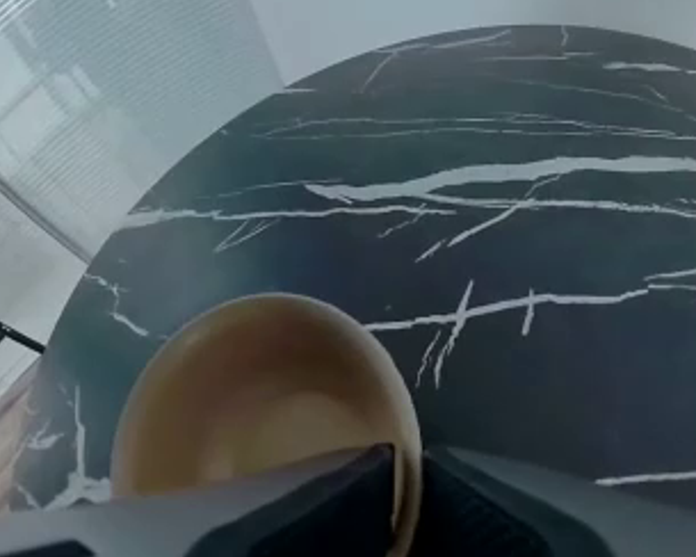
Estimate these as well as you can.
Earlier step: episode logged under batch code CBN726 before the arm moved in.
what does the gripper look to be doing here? It looks to be grasping or releasing a bowl by its rim.
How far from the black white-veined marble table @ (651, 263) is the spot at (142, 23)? Around 142.4 cm.
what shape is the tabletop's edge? The visible edge is curved, like part of a circle.
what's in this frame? A gripper's dark-tipped jaws are at the rim of a tan bowl on a dark, white-veined round table, with a pale floor around it.
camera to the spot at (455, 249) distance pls Somewhere near 17.8 cm.
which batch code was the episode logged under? Batch code CBN726
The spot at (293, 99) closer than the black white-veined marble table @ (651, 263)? no
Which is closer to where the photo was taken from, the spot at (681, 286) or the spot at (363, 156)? Going with the spot at (681, 286).
